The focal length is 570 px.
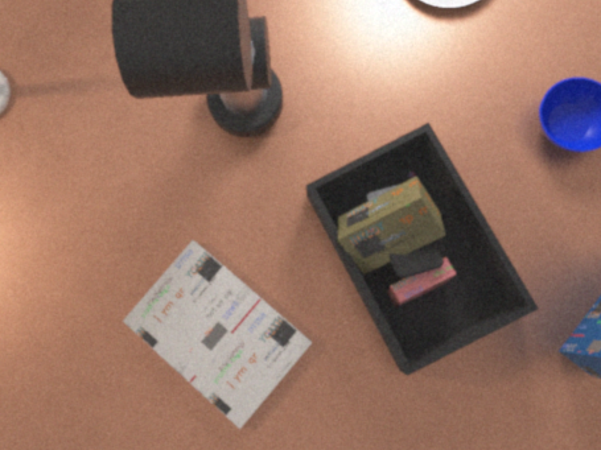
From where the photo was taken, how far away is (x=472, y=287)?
0.870 metres

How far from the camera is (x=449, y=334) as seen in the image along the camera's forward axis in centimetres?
86.0

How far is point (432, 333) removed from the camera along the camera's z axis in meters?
0.861

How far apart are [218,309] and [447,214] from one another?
0.378 metres

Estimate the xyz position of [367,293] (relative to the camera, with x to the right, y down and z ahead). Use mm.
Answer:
(93, 96, 802)

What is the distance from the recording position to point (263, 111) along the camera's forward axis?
2.924 ft

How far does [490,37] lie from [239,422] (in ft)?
2.355

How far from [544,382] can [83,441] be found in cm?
69.2

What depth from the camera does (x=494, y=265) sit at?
0.843 metres

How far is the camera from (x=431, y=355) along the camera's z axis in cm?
78.6

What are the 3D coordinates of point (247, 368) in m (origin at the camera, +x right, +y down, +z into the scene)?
(-0.079, 0.215, 0.847)

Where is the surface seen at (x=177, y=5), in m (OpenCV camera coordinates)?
(-0.096, -0.170, 0.440)

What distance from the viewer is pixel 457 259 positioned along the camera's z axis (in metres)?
0.878

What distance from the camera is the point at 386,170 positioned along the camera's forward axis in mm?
903

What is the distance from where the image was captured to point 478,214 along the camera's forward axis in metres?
0.815
